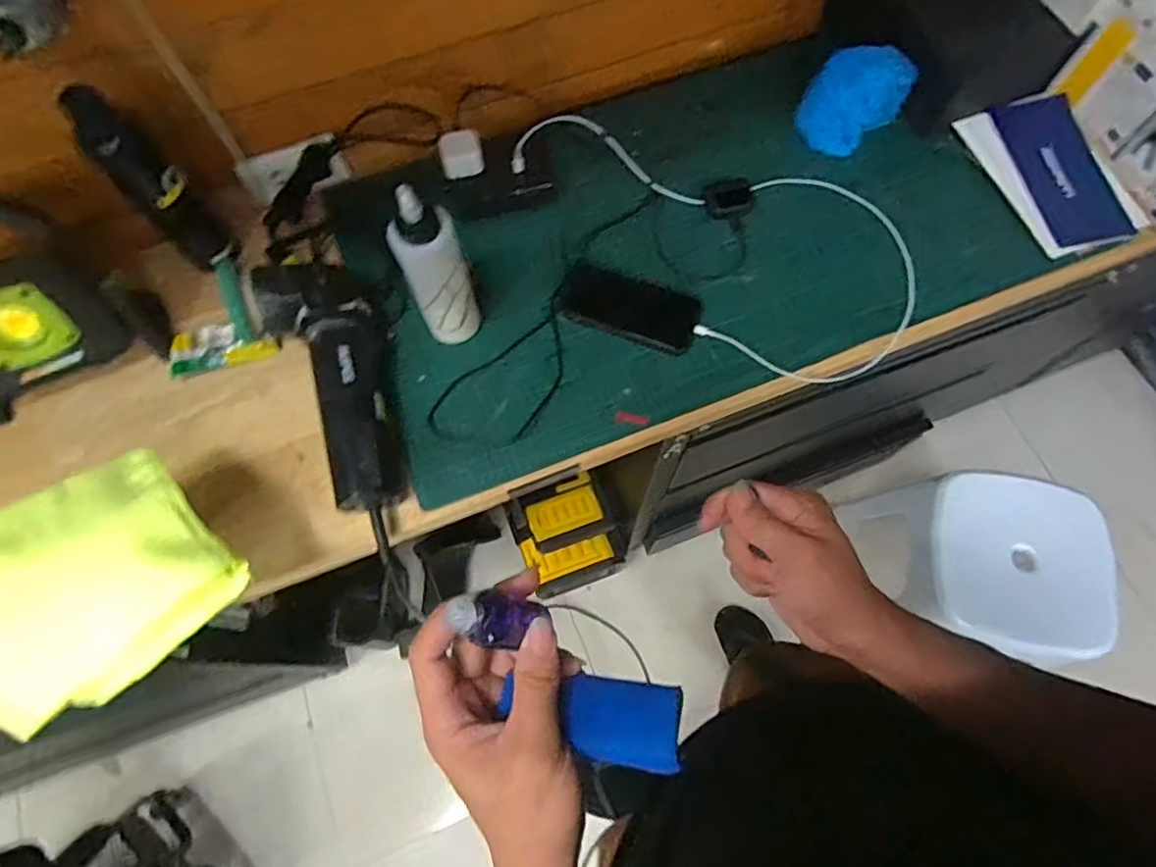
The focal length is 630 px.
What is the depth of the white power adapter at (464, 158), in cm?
75.1
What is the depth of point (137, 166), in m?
0.625
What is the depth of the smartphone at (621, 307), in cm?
71.6
